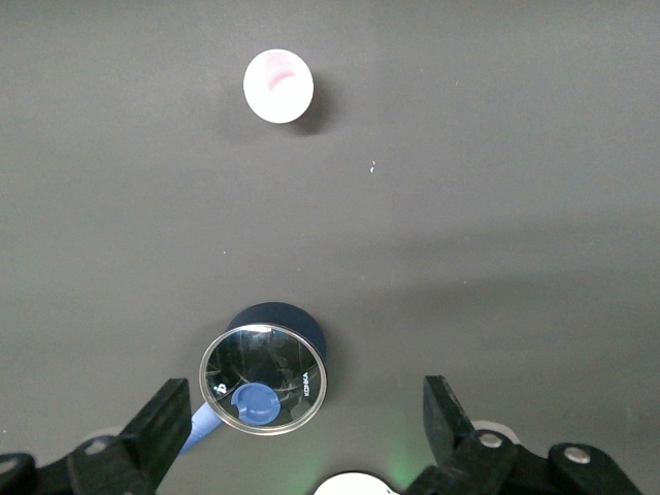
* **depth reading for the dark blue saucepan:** 0.53 meters
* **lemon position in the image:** lemon not visible
